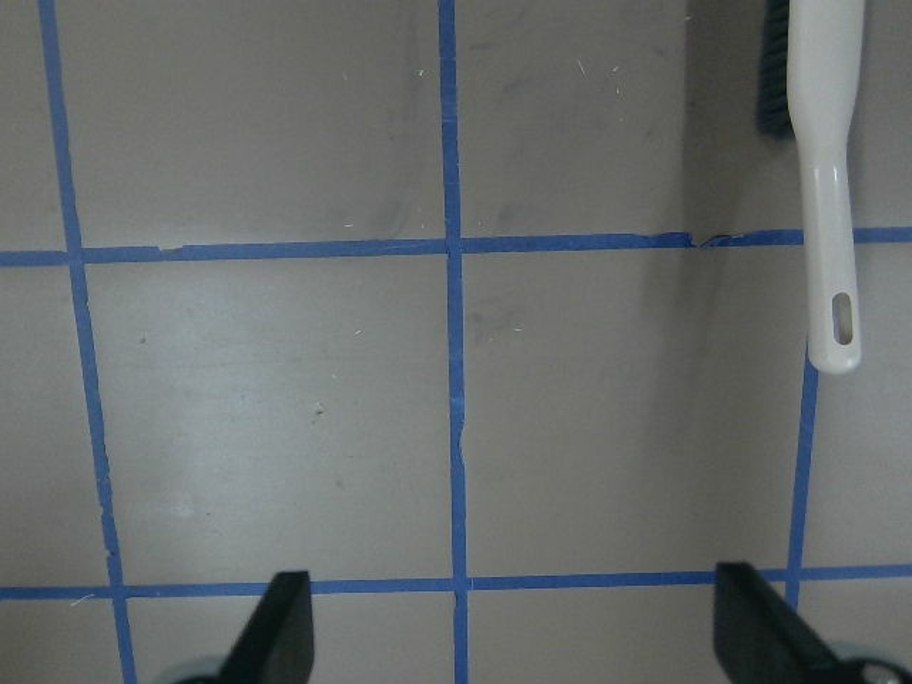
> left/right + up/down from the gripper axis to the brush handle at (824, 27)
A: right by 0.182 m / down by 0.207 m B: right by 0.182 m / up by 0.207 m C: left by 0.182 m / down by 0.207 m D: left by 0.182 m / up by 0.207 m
B
